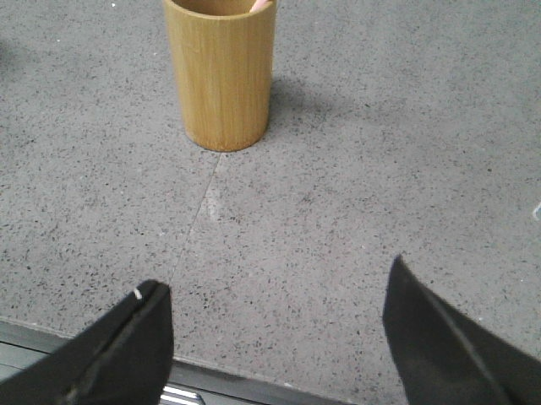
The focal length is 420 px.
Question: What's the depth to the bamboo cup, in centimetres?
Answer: 28.9 centimeters

